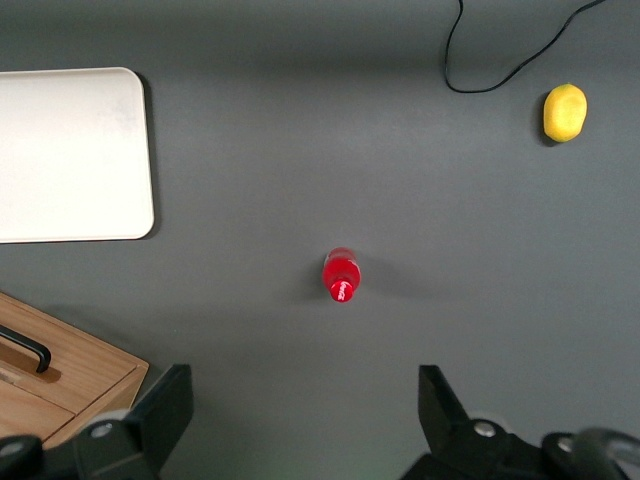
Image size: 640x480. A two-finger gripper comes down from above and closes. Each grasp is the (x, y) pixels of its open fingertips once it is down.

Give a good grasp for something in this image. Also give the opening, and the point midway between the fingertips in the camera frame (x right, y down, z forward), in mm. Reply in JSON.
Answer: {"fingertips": [[321, 283], [364, 277]], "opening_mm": 54, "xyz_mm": [22, 50, 473]}

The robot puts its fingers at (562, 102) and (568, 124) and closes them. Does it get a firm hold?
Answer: No

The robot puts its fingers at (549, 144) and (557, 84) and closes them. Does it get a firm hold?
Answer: Yes

